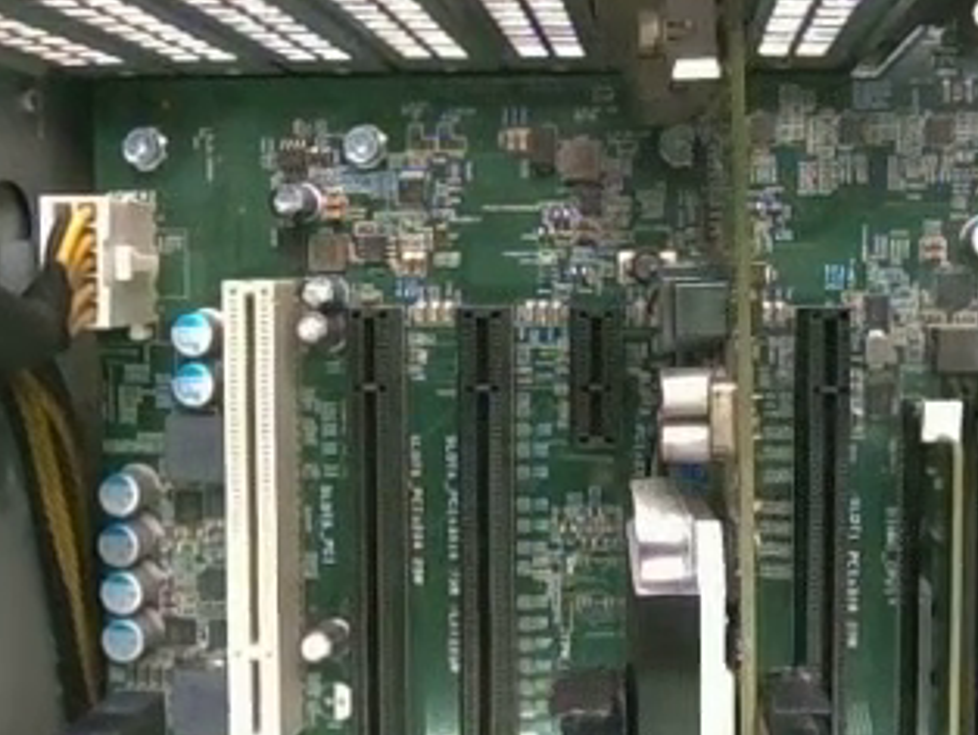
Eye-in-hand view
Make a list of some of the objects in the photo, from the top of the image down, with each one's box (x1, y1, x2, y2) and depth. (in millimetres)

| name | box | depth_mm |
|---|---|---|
| white power connector | [37, 193, 159, 336] | 216 |
| black pcie slot | [794, 308, 850, 704] | 222 |
| silver blue capacitor | [168, 308, 221, 361] | 225 |
| silver blue capacitor | [171, 361, 218, 411] | 225 |
| silver blue capacitor | [97, 461, 162, 520] | 228 |
| silver blue capacitor | [97, 514, 165, 570] | 228 |

